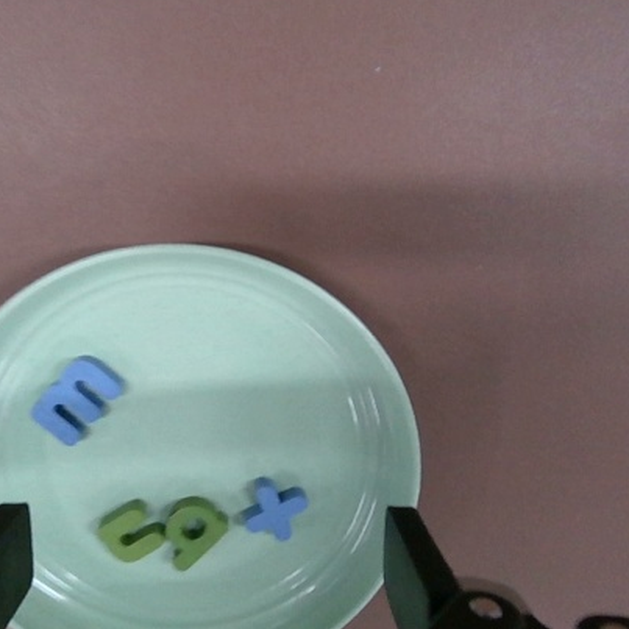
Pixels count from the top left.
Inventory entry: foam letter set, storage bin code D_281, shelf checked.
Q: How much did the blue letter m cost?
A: Can't tell from the photo.
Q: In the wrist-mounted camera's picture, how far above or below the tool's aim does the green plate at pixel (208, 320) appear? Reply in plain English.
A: You need 2.0 inches up.
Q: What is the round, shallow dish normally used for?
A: Serving or eating food.
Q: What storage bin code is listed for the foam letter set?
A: D_281
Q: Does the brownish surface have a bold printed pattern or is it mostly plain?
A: It is mostly plain, with no bold printed pattern.
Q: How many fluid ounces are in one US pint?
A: There are 16 US fluid ounces in one US pint.
